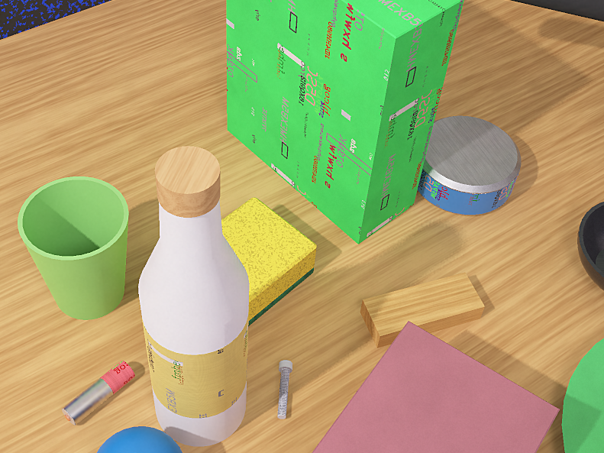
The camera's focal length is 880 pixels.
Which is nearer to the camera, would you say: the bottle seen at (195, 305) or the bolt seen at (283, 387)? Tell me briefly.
The bottle.
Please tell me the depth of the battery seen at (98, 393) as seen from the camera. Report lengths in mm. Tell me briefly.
574 millimetres.
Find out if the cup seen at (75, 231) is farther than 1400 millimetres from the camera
no
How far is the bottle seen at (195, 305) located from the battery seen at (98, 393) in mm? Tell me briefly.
Best guess: 158 millimetres.
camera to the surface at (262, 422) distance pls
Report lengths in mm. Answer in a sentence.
It's 583 millimetres away.
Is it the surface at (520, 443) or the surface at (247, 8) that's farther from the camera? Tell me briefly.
The surface at (247, 8).
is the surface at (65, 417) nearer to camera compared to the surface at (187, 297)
no
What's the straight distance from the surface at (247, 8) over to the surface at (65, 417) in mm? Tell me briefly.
About 307 millimetres.
